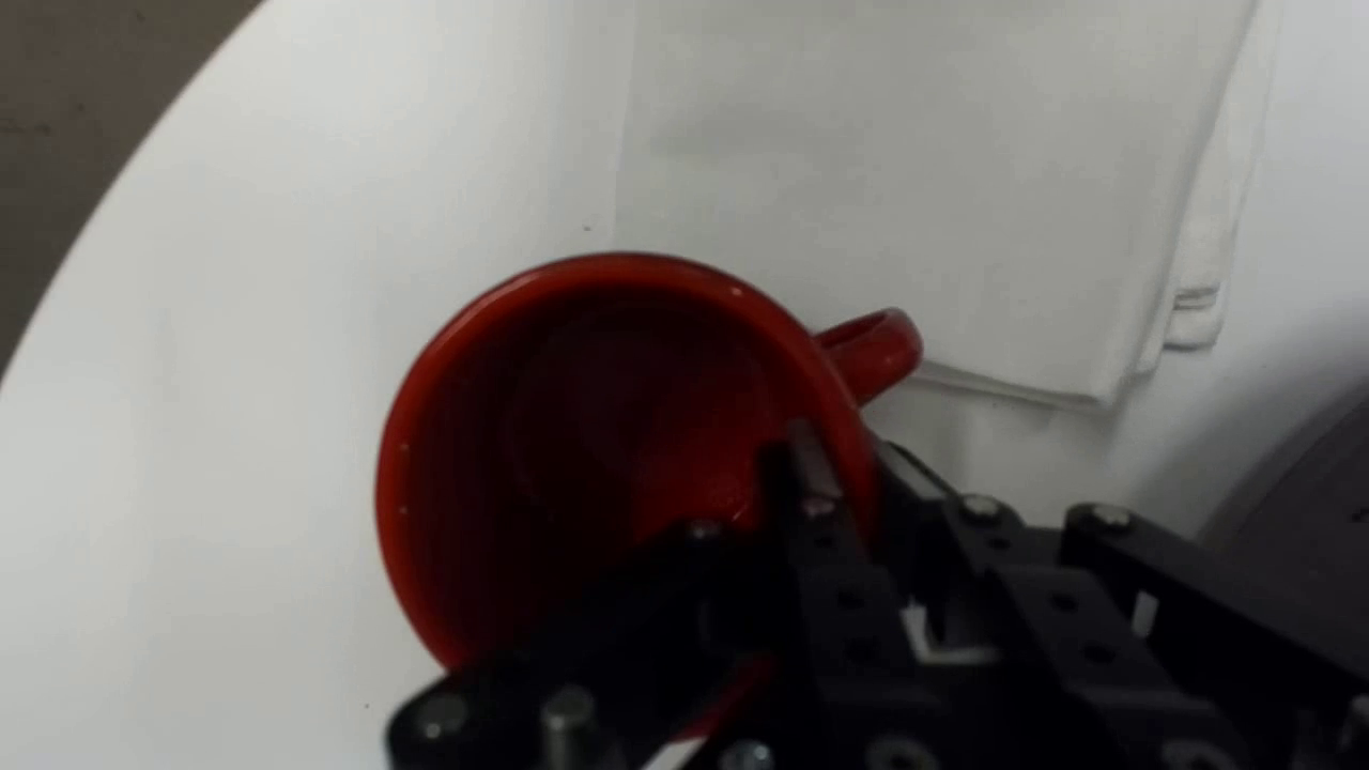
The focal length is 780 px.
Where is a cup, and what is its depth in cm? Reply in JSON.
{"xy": [579, 449], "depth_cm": 20.6}
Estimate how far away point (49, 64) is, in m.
0.960
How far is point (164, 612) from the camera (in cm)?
26.6
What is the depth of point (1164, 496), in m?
0.240
